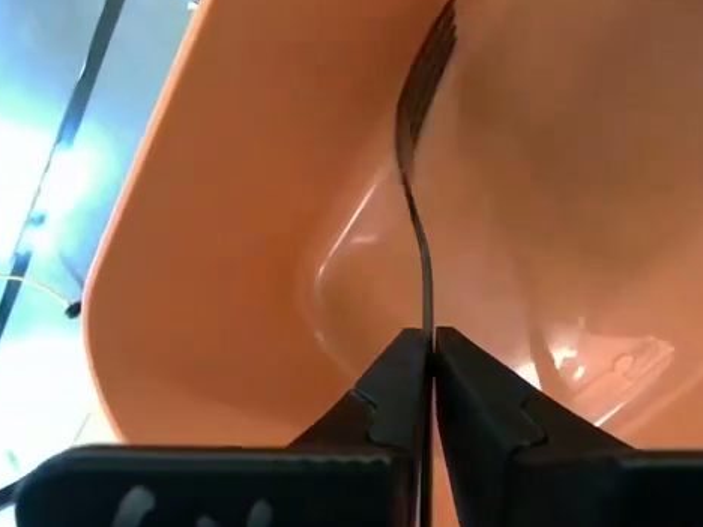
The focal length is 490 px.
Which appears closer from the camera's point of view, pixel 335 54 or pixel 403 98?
pixel 335 54

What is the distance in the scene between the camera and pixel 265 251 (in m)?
0.15

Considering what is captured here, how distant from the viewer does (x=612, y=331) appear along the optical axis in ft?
0.43

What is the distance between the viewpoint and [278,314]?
162 mm

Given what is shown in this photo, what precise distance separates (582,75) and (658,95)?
20 millimetres

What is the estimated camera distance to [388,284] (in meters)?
0.16

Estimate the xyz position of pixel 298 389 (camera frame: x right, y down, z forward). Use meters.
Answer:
(-0.017, 0.040, 0.158)

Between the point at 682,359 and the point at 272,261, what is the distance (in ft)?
0.40

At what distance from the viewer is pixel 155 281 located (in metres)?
0.13

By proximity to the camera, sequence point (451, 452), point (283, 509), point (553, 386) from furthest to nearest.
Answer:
point (553, 386) > point (451, 452) > point (283, 509)

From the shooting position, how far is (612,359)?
0.436ft

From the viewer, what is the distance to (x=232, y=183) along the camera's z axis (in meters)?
0.13

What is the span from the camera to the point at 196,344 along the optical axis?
0.14 metres

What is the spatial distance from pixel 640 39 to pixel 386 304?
0.10 m

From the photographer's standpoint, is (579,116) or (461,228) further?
(461,228)

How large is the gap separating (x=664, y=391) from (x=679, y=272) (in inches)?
1.32

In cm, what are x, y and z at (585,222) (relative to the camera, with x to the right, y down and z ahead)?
(6.5, -1.1, 13.1)

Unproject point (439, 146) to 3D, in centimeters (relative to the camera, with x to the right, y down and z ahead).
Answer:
(2.7, -3.6, 14.8)

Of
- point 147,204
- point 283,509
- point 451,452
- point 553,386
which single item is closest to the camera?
point 283,509

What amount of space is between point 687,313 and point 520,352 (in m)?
0.05

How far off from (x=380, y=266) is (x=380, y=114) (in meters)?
0.05

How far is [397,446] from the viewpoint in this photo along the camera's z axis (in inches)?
2.26
